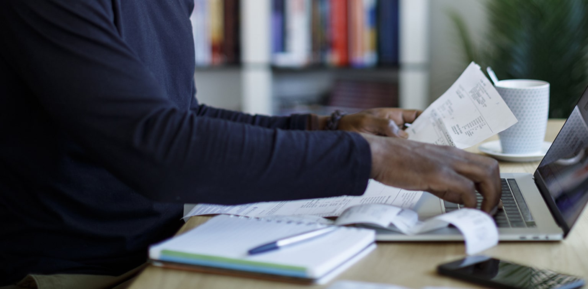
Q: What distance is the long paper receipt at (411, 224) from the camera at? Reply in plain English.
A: In camera coordinates, the long paper receipt at (411, 224) has a depth of 1094 millimeters.
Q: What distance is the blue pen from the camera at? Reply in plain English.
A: In camera coordinates, the blue pen has a depth of 1014 millimeters.
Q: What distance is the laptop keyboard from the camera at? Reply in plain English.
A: In camera coordinates, the laptop keyboard has a depth of 1163 millimeters.
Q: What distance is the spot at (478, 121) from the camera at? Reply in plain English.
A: In camera coordinates, the spot at (478, 121) has a depth of 1320 millimeters.
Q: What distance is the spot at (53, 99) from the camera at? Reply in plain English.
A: In camera coordinates, the spot at (53, 99) has a depth of 1049 millimeters.
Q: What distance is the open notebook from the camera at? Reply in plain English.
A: In camera coordinates, the open notebook has a depth of 963 millimeters.
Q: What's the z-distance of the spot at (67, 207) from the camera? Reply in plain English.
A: The distance between the lens and the spot at (67, 207) is 1224 millimeters.
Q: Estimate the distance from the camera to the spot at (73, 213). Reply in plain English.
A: The depth of the spot at (73, 213) is 1229 millimeters.
